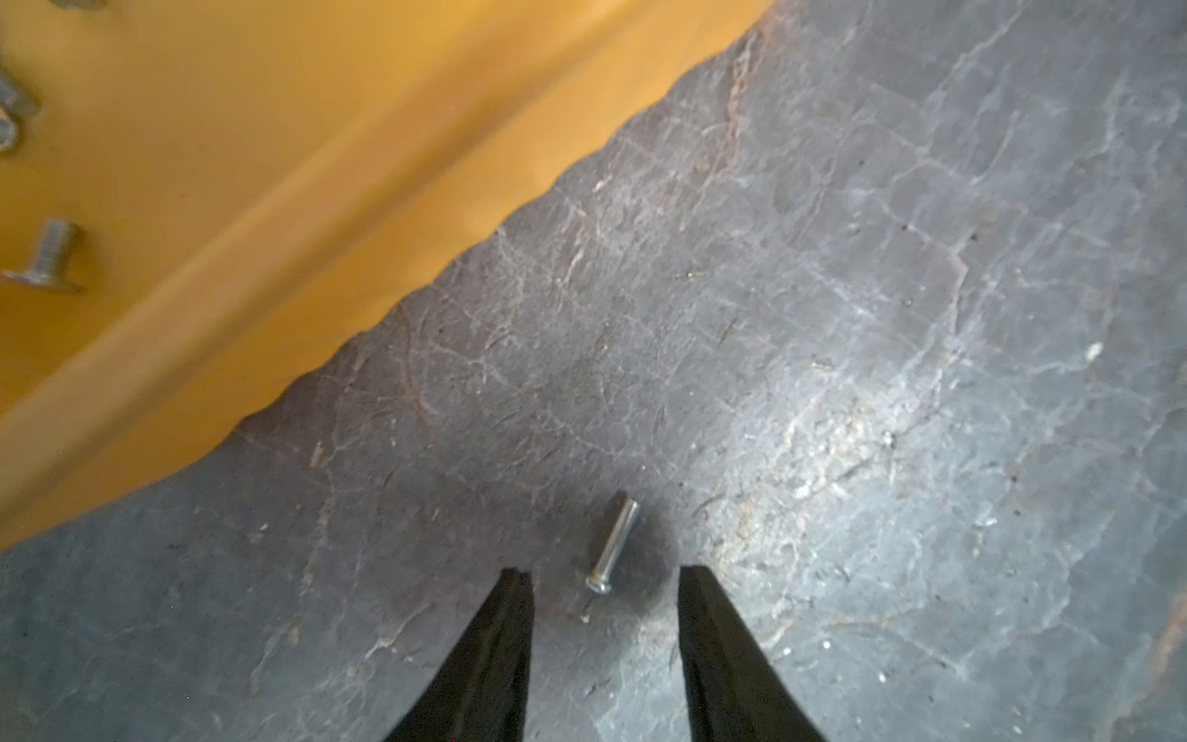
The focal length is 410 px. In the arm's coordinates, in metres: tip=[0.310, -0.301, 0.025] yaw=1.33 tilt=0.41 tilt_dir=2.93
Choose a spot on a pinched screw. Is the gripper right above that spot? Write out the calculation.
Pinched screw: at (599, 578)
Going straight down, the gripper lands at: (599, 572)
Offset right in the picture ≈ 0.000 m
Offset up in the picture ≈ 0.000 m
Picture right, in the arm's axes = (cos(yaw), sin(yaw)) = (cos(1.33), sin(1.33)) = (0.238, 0.971)
Picture up, in the arm's axes = (-sin(yaw), cos(yaw)) = (-0.971, 0.238)
Move = offset right × picture right + offset up × picture up = 0.000 × (0.238, 0.971) + 0.000 × (-0.971, 0.238) = (0.000, 0.000) m
New position = tip + move = (0.310, -0.301) + (0.000, 0.000) = (0.310, -0.301) m
Distance to move = √(0.000² + 0.000²) = 0.000 m
Lined up (within 0.02 m)? 0.000 < 0.02, so yes
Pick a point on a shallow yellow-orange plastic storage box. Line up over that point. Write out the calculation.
Shallow yellow-orange plastic storage box: at (278, 156)
Going straight down, the gripper lands at: (599, 572)
Offset right in the picture ≈ -0.076 m
Offset up in the picture ≈ 0.096 m
Picture right, in the arm's axes = (cos(yaw), sin(yaw)) = (cos(1.33), sin(1.33)) = (0.238, 0.971)
Picture up, in the arm's axes = (-sin(yaw), cos(yaw)) = (-0.971, 0.238)
Move = offset right × picture right + offset up × picture up = -0.076 × (0.238, 0.971) + 0.096 × (-0.971, 0.238) = (-0.111, -0.051) m
New position = tip + move = (0.310, -0.301) + (-0.111, -0.051) = (0.199, -0.352) m
Distance to move = √((-0.111)² + (-0.051)²) = 0.122 m
Lined up before the move (within 0.02 m)? 0.122 ≥ 0.02, so no
